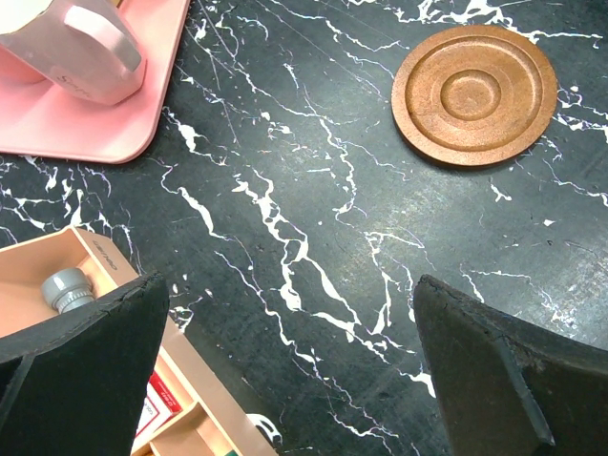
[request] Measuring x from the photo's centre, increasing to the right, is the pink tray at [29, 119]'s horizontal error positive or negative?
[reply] negative
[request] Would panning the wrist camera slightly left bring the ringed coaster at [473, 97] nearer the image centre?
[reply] no
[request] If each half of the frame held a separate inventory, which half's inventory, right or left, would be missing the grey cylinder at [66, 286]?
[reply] right
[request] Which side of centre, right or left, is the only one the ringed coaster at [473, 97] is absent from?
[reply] left
